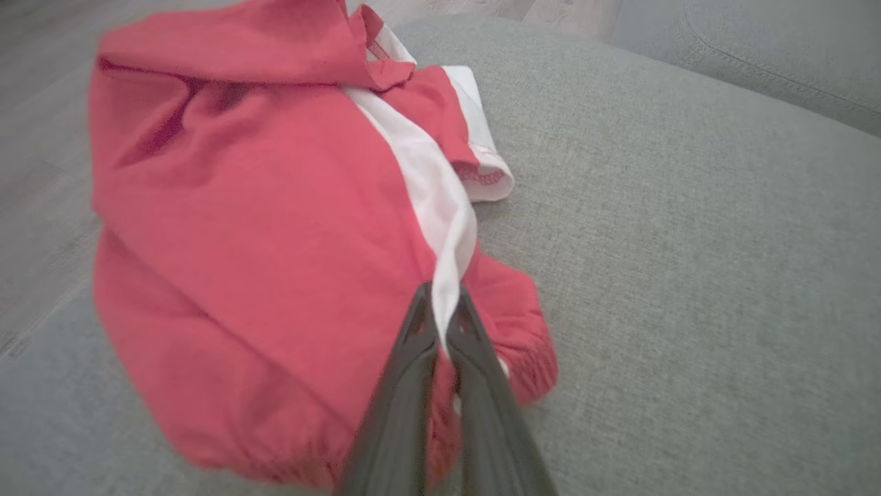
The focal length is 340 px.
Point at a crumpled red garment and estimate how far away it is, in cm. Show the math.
Pixel: (261, 227)
Edges: (93, 286), (512, 186)
Size in the image = √((512 - 93)² + (286 - 186)²) = 431 px
True size ≈ 15.4 cm
Depth = focal length · true size / size in the image = 340 · 15.4 / 431 = 12.1 cm
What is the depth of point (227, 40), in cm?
14.0
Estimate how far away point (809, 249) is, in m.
0.132
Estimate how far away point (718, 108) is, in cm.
18.4
